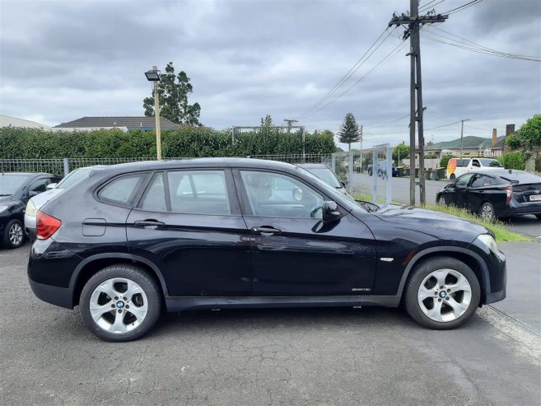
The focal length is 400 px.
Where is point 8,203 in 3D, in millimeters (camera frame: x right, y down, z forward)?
(-5363, 0, 8125)

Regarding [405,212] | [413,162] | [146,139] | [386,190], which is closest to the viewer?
[405,212]

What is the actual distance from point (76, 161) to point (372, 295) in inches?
600

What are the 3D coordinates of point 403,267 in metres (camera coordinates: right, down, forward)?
(1.28, 0.62, 3.80)

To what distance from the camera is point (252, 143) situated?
1688 centimetres

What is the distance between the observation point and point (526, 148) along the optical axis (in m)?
29.8

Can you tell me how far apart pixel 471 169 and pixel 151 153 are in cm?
2339

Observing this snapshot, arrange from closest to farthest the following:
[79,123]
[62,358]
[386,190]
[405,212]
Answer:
[62,358], [405,212], [386,190], [79,123]

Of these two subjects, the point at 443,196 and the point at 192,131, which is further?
the point at 192,131

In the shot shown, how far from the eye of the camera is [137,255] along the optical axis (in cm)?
367

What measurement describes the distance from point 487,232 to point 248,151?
13464 mm

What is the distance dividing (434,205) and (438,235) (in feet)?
31.9

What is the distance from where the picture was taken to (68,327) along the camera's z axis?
4082 mm

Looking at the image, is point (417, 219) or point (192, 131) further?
point (192, 131)

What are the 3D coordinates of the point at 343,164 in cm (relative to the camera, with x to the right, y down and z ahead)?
(260, -137, 1405)

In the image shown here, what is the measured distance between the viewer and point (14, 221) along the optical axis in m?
8.05

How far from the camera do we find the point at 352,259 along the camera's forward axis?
148 inches

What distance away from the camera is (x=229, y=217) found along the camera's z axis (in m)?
3.75

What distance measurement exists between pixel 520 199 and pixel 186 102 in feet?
191

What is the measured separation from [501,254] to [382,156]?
7349 millimetres

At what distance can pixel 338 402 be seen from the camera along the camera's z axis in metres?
2.76

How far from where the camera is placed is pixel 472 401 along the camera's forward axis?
2.78 meters

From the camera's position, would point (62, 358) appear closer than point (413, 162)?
Yes
